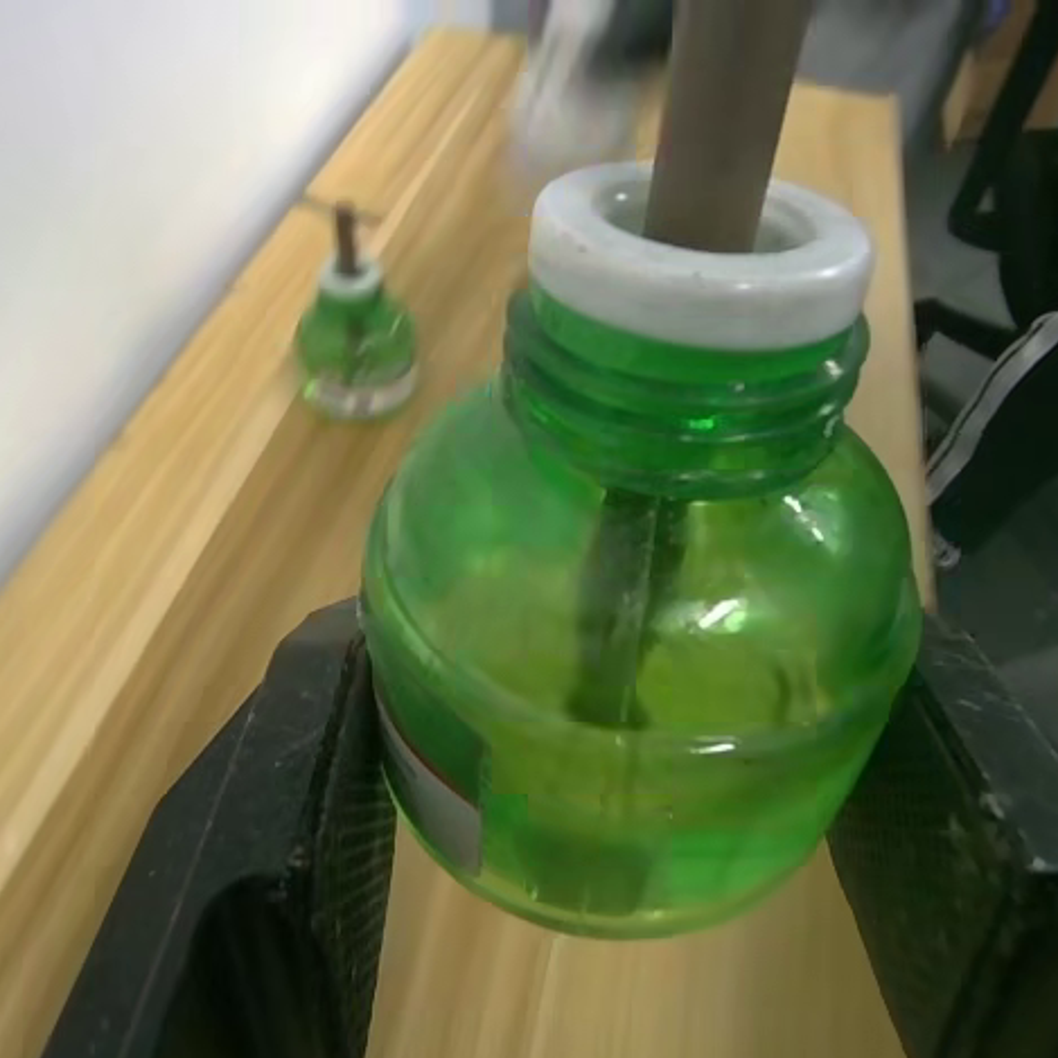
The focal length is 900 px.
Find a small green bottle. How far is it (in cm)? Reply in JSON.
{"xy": [355, 332], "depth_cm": 30.7}
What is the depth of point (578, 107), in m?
0.165
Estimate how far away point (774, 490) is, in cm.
6.2
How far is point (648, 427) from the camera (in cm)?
5.9
